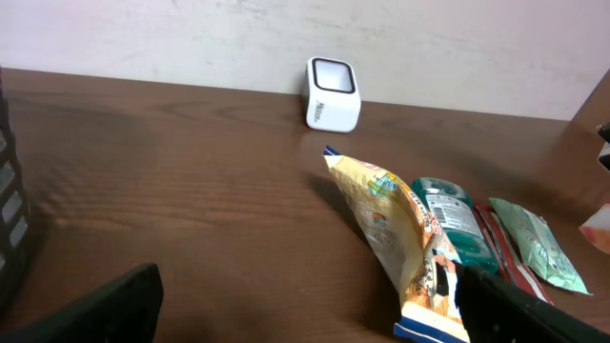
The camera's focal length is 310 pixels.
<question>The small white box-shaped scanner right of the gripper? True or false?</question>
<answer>true</answer>
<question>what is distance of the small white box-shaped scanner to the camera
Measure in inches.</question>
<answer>The depth is 19.6 inches.</answer>
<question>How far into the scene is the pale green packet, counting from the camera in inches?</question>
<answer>13.0 inches, roughly.</answer>
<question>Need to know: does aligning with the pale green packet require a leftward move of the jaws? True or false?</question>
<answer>false</answer>
